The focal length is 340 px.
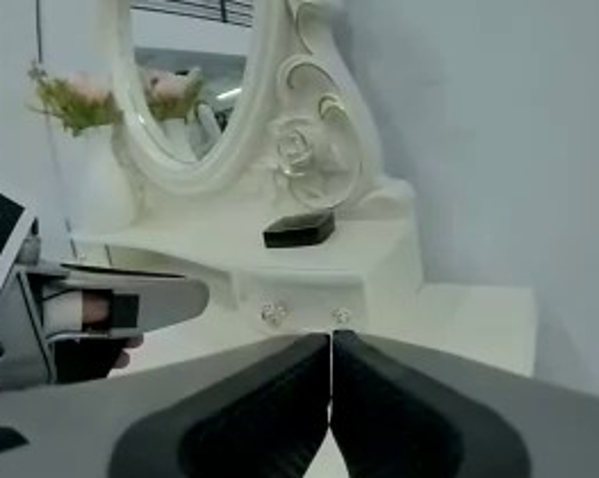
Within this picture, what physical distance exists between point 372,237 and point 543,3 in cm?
30.1

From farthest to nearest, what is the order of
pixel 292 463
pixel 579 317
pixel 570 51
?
1. pixel 579 317
2. pixel 570 51
3. pixel 292 463

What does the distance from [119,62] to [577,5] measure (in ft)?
2.661

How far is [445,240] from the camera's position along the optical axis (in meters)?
0.390

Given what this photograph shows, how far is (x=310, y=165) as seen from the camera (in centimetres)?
39.2

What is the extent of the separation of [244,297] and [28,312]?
9.67 inches

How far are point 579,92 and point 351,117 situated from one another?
0.241 meters

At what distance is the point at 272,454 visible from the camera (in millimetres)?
89

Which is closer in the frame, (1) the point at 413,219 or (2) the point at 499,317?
(2) the point at 499,317

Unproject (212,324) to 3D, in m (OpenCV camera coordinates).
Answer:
(-0.105, 0.105, 0.423)

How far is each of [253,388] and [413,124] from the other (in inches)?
14.27

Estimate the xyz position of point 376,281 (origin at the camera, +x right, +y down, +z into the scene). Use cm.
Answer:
(6.5, 3.7, 29.3)

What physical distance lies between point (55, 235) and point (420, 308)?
1399 millimetres

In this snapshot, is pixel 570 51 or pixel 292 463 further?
pixel 570 51

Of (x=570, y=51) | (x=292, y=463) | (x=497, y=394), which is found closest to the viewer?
(x=497, y=394)

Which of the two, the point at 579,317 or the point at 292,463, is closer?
the point at 292,463

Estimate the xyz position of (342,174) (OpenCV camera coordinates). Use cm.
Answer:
(4.9, -7.3, 38.4)

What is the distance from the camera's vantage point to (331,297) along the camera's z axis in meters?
0.296

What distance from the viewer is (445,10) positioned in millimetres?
301

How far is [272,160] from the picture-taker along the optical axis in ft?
1.444

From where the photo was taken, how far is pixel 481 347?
10.98 inches

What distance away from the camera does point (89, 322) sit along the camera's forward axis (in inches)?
7.04

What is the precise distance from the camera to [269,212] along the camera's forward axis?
478 mm
